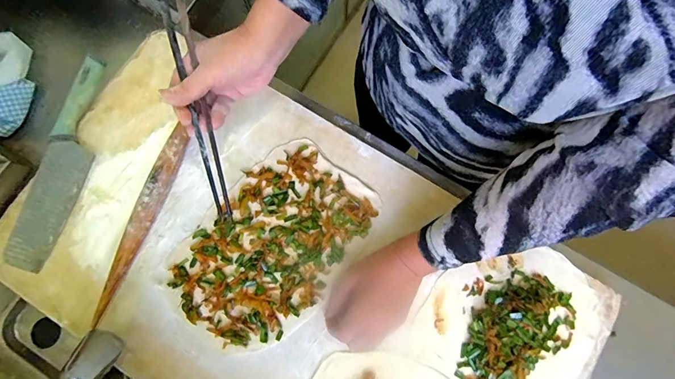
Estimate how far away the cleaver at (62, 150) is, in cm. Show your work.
Edge pixels: (104, 65), (23, 270)
Physical size ≈ 28.7 cm
Size in the image = √((104 − 23)² + (270 − 65)²) = 220 px
Focal length ≈ 340 px
Distance = focal length × physical size ÷ size in the image = 340 × 28.7 ÷ 220 = 44.4 cm
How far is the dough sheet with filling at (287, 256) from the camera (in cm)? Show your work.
Edge pixels: (340, 166), (209, 332)
Physical size ≈ 26.5 cm
Size in the image = √((340 − 209)² + (332 − 166)²) = 211 px
Distance = focal length × physical size ÷ size in the image = 340 × 26.5 ÷ 211 = 42.7 cm
